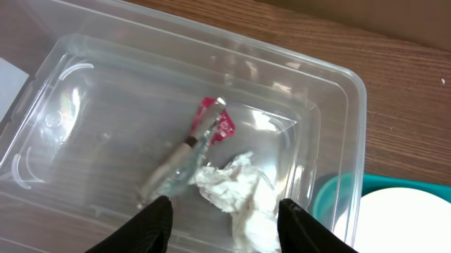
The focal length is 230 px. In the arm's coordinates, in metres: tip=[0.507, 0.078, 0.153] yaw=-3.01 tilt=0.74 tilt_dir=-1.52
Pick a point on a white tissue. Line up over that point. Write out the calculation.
White tissue: at (236, 193)
Where the gripper would land: (215, 200)
Offset right in the image ≈ 0.019 m
Offset up in the image ≈ 0.007 m
Image right, in the arm's axes = (cos(yaw), sin(yaw)) = (cos(-3.01), sin(-3.01)) = (-0.991, -0.131)
Image up, in the arm's axes = (-sin(yaw), cos(yaw)) = (0.131, -0.991)
Move = offset right · image right + offset up · image up = 0.019 · (-0.991, -0.131) + 0.007 · (0.131, -0.991) = (-0.018, -0.009) m
Target = tip + move = (0.507, 0.078) + (-0.018, -0.009) = (0.489, 0.069) m
Distance to move = √((-0.018)² + (-0.009)²) = 0.02012 m
Already lined up (within 0.02 m)? 0.02012 ≥ 0.02, so no
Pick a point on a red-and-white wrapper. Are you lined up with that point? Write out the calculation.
Red-and-white wrapper: at (225, 127)
Where the gripper would land: (215, 200)
Offset right in the image ≈ 0.009 m
Offset up in the image ≈ 0.073 m
Image right, in the arm's axes = (cos(yaw), sin(yaw)) = (cos(-3.01), sin(-3.01)) = (-0.991, -0.131)
Image up, in the arm's axes = (-sin(yaw), cos(yaw)) = (0.131, -0.991)
Move = offset right · image right + offset up · image up = 0.009 · (-0.991, -0.131) + 0.073 · (0.131, -0.991) = (0.001, -0.074) m
Target = tip + move = (0.507, 0.078) + (0.001, -0.074) = (0.508, 0.004) m
Distance to move = √(0.001² + (-0.074)²) = 0.074 m
Lined up (within 0.02 m)? 0.074 ≥ 0.02, so no
